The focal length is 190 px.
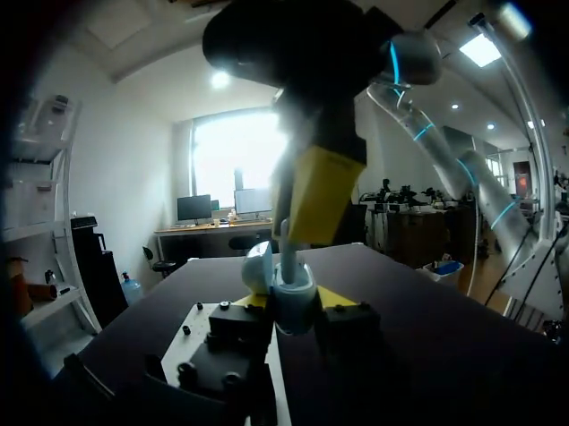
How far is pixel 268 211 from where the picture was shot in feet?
8.415

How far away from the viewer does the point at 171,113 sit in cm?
218.4

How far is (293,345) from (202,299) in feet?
0.784

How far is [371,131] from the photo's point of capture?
2.497 m

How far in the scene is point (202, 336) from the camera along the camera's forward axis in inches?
8.55

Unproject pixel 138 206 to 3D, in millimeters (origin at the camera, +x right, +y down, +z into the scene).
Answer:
(-1762, -91, 1769)

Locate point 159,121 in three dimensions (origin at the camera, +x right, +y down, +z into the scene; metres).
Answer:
(-1.857, -1.351, 2.077)

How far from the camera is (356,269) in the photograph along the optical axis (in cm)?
44.6

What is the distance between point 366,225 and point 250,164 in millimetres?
1902

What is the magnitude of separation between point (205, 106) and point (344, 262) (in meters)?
2.808

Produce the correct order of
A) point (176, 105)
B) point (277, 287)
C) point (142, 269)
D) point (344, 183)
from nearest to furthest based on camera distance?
point (344, 183), point (277, 287), point (142, 269), point (176, 105)

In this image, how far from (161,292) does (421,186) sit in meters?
3.354

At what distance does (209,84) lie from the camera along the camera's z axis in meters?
1.816

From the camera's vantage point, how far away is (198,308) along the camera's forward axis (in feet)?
0.965

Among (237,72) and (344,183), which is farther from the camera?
(237,72)

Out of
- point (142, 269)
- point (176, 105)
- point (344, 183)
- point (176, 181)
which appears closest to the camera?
point (344, 183)

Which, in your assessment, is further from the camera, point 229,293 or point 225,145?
point 225,145

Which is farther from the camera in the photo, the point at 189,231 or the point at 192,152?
the point at 192,152

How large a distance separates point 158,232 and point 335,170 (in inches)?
100.43

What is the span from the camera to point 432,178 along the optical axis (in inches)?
95.42

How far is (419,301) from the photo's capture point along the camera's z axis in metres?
0.241

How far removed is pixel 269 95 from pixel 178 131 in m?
1.598

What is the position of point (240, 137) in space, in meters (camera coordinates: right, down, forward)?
(-0.684, -1.166, 2.692)
